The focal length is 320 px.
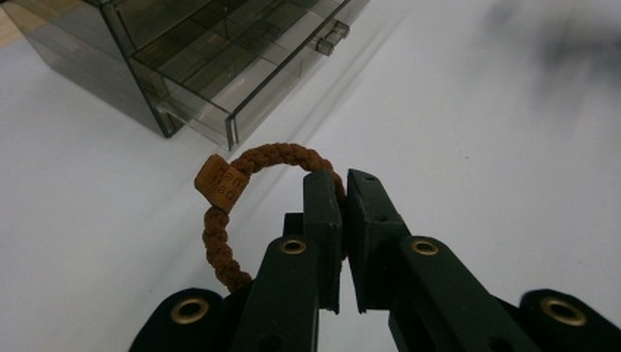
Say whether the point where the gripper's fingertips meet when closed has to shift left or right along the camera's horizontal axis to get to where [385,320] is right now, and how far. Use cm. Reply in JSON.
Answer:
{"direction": "right", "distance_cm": 3.5}

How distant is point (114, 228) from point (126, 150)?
6.0 cm

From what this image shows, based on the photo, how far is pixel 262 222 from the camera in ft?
0.701

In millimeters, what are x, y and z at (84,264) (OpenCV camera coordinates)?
(-136, 53, 190)

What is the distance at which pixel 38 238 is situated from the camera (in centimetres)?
19.5

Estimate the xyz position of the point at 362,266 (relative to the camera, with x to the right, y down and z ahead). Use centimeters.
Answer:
(1.3, 2.2, 7.9)

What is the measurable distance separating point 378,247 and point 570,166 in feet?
0.870

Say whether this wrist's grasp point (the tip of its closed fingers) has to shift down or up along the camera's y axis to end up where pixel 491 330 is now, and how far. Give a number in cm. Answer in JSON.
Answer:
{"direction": "down", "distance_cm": 1.7}

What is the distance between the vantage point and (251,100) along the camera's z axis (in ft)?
0.584

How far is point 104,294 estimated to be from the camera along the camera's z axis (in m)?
0.183

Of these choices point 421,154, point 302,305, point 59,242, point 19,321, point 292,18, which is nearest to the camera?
point 302,305

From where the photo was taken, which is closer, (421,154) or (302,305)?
(302,305)

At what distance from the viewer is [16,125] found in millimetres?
234

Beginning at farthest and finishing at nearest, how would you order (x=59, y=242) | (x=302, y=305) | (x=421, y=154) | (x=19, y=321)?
(x=421, y=154) > (x=59, y=242) > (x=19, y=321) > (x=302, y=305)

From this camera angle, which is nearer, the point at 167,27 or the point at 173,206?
the point at 167,27

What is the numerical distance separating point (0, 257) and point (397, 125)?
28.2cm

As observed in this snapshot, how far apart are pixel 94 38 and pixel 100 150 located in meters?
0.086

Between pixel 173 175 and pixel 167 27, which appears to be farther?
pixel 173 175

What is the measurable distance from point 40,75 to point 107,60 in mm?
125

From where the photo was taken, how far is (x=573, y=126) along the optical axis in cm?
27.8

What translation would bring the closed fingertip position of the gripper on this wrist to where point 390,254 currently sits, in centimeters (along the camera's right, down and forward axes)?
(1.0, 1.2, -3.6)

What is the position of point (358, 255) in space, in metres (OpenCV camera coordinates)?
(0.012, 0.021, 0.083)

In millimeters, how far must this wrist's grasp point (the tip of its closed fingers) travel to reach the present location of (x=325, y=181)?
19

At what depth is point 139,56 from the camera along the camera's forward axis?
7.07 inches

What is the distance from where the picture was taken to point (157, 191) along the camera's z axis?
0.713ft

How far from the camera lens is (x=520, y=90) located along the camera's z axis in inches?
11.63

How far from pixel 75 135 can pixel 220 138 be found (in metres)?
0.127
